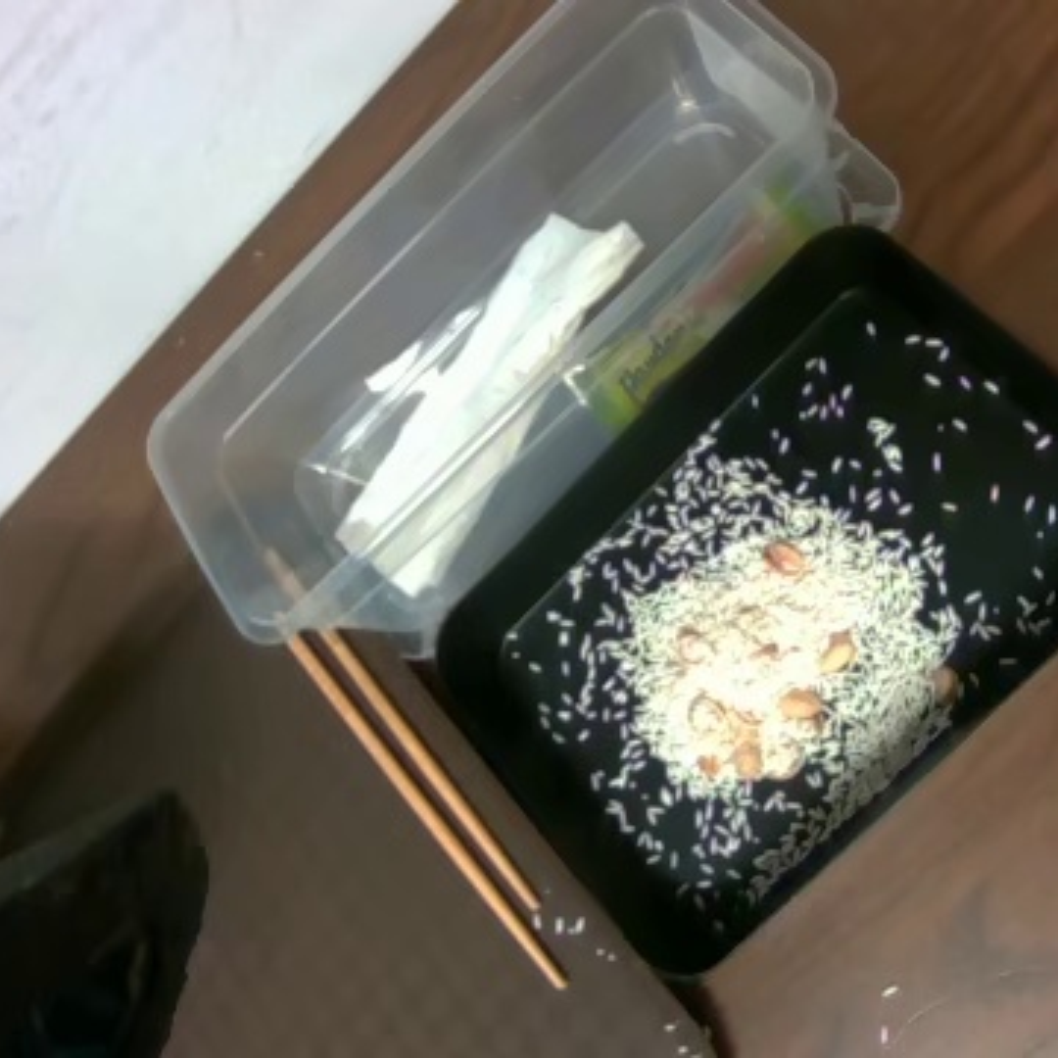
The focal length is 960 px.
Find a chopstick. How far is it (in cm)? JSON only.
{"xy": [333, 692], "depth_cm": 48.3}
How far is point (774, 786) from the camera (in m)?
0.397
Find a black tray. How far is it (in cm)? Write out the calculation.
Location: (1038, 454)
Endpoints: (548, 834), (1028, 354)
Size in pixels = √((1028 − 548)² + (834 − 354)²) = 679 px
True size ≈ 28.6 cm
Distance from the camera = focal length × true size ÷ size in pixels = 960 × 28.6 ÷ 679 = 40.4 cm
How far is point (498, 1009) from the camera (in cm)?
42.4
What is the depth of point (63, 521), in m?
0.583
